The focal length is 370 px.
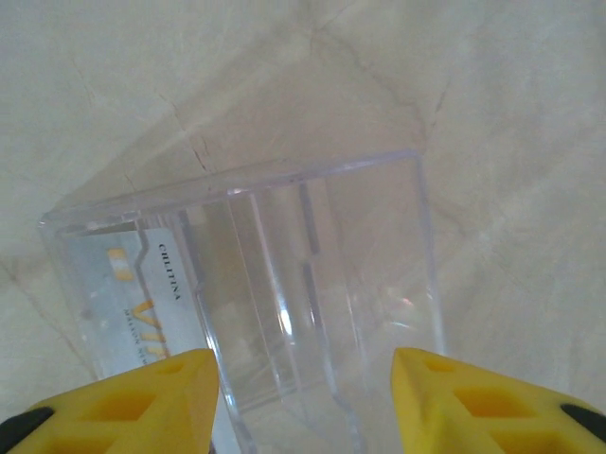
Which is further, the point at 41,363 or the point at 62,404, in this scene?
the point at 41,363

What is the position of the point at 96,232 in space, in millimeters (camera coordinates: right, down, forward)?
(-77, 1, 140)

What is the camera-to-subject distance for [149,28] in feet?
0.44

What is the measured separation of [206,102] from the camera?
0.474ft

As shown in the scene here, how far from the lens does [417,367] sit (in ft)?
0.25

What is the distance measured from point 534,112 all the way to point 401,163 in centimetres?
8.3

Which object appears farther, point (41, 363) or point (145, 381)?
point (41, 363)

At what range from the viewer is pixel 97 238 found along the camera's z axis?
13.4cm

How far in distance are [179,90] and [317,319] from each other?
11.5cm

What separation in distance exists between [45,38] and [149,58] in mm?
33

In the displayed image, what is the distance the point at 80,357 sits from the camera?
0.480 ft

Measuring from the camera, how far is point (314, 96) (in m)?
0.16

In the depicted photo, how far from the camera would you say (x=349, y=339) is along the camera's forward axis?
18.2cm

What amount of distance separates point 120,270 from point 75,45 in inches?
3.15

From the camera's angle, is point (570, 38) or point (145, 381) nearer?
point (145, 381)

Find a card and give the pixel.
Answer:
(123, 302)

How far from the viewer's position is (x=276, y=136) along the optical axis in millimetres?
155

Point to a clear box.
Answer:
(331,246)

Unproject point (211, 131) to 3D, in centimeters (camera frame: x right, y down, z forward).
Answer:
(-3.4, -3.8, 14.7)
